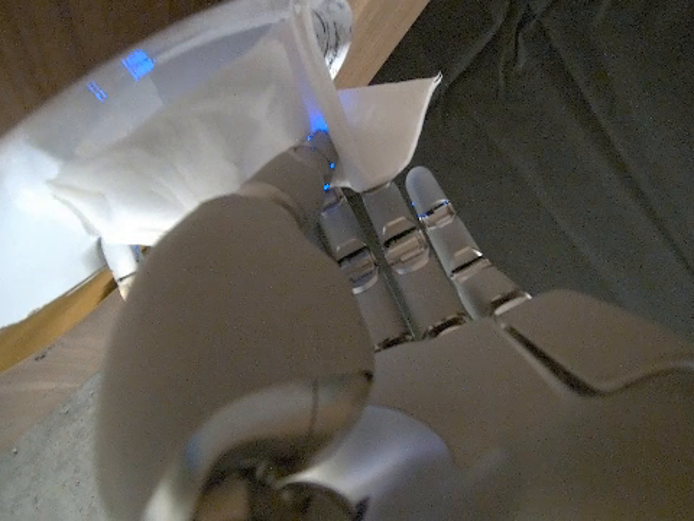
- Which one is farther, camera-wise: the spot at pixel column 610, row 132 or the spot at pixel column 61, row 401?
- The spot at pixel column 61, row 401.
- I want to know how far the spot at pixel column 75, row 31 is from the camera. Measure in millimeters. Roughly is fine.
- 102 mm.
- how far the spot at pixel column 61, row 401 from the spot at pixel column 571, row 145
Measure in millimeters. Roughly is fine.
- 977 mm.
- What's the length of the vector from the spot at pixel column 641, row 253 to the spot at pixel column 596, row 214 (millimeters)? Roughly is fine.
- 69 mm.
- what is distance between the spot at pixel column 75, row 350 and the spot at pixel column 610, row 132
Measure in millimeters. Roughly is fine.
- 675 mm.
